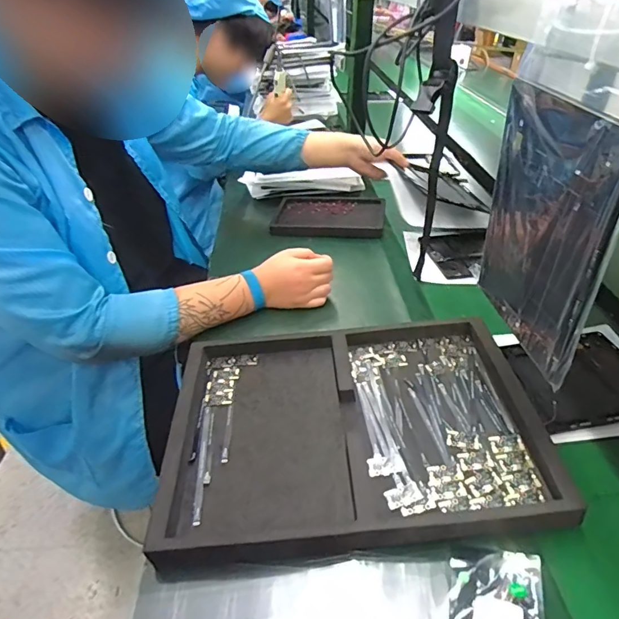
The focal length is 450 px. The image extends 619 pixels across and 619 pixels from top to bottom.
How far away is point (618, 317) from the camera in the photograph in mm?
718

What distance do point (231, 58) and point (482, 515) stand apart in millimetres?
1450

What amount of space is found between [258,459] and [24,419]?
45.1cm

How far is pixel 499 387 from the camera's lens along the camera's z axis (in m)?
0.581

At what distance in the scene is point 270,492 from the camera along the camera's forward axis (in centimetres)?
49.7

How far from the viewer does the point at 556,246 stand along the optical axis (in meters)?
0.368

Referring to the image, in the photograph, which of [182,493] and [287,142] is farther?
[287,142]

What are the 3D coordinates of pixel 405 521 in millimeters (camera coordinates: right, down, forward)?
(94, 206, 439)

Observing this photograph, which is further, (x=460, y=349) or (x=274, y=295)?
(x=274, y=295)

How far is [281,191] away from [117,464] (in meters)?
0.676

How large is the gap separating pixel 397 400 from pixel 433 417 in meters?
0.051

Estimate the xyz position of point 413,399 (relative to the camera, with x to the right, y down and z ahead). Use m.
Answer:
(0.136, 0.116, 0.583)

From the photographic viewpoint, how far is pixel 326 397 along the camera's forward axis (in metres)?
0.593

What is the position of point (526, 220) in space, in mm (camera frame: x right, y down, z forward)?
(200, -82, 403)

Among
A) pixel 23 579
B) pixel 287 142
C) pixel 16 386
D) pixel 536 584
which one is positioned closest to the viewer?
pixel 536 584

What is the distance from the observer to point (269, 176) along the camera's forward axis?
1.044 metres

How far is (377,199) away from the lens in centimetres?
103.0

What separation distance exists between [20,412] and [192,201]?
0.779 m

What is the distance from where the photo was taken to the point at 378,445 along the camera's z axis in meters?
0.529

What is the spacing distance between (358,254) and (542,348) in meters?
0.497

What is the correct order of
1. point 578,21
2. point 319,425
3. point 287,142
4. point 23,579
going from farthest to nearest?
point 23,579 > point 287,142 > point 319,425 > point 578,21

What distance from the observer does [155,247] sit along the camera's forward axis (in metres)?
0.913

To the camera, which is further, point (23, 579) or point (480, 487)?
point (23, 579)
